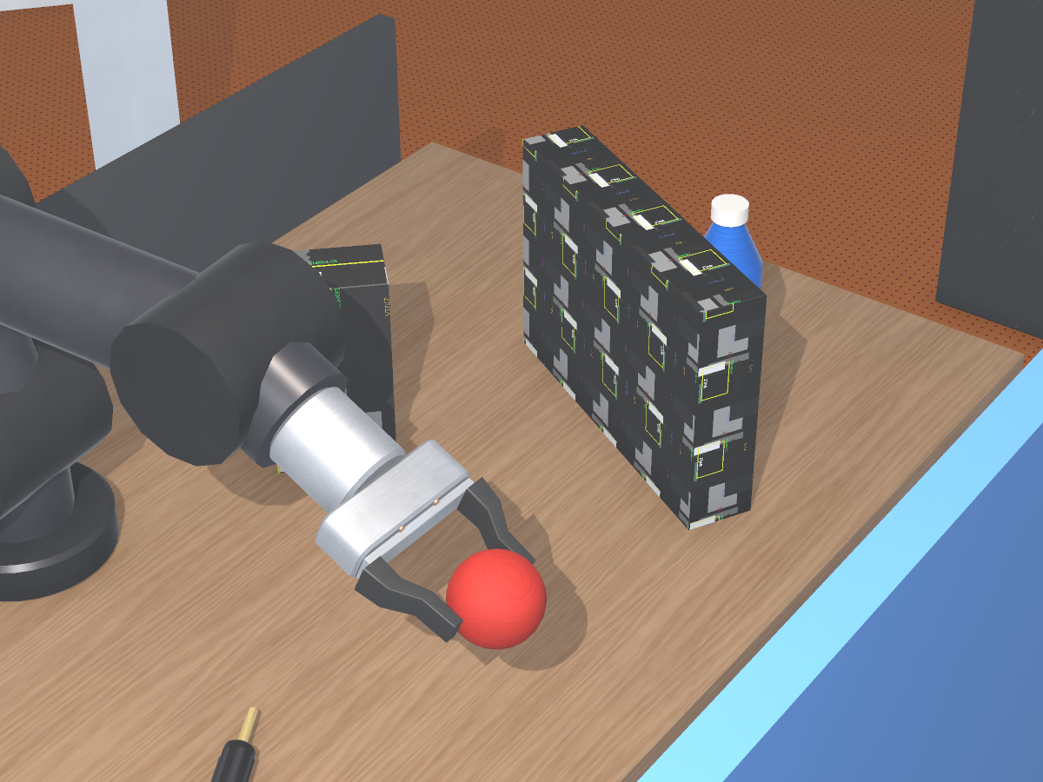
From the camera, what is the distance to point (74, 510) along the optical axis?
159.3 centimetres

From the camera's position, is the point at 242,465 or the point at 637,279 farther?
the point at 242,465

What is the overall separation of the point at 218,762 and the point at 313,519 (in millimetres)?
287

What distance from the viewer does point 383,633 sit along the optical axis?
1.530 meters

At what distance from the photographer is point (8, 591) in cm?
154.9

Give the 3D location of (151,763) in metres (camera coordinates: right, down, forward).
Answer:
(-0.252, 0.254, 1.424)

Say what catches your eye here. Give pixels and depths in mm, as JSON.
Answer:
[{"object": "box", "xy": [642, 324], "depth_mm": 1603}]

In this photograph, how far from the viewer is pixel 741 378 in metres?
1.562

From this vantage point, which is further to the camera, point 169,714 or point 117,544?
point 117,544

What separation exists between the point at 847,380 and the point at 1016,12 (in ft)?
4.322

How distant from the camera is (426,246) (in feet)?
6.469

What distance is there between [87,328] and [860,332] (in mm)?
745

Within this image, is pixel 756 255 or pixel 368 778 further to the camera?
pixel 756 255

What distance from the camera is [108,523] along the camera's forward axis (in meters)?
1.585

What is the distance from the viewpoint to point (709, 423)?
61.90 inches

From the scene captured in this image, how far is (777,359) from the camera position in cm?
181.7

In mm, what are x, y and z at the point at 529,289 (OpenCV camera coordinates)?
(7, -87, 1794)

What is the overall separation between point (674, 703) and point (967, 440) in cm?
76.3
